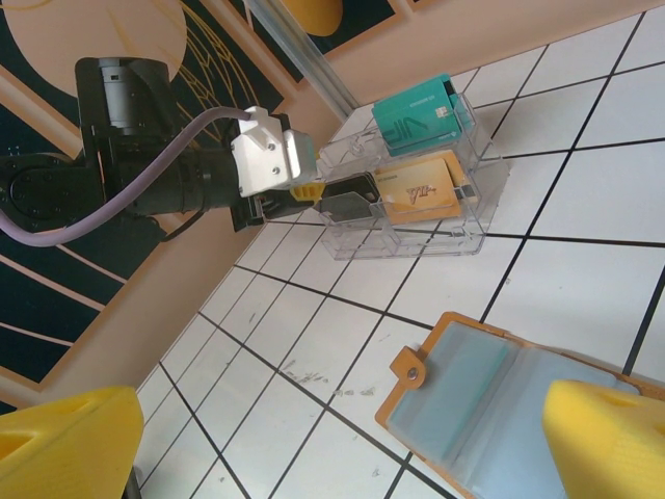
How far is the card holder at 509,416 located from pixel 387,198? Answer in mm. Leave out the unit.
Answer: 238
Distance from camera to pixel 555,137: does it exceed 900 millimeters?
Answer: No.
How far off is pixel 162,239 from pixel 555,137? Answer in mm. Leave out the unit.
Answer: 601
Tell me the depth offset from the card holder at 509,416 to pixel 230,447. Answer in mm. Leave out the unit.
Answer: 169
Estimate how far from the lens pixel 629,255 is. Answer in mm. Leave out the unit.
Answer: 268
How far from pixel 485,47 is pixel 629,255? Answer in mm. Leave out the unit.
Answer: 433
Compute the depth of pixel 485,47 in camera coordinates. Answer in mm. Leave out the unit.
Answer: 583
Estimate how far from the lens pixel 387,198 is. Answer in mm. Leave out the unit.
Answer: 419
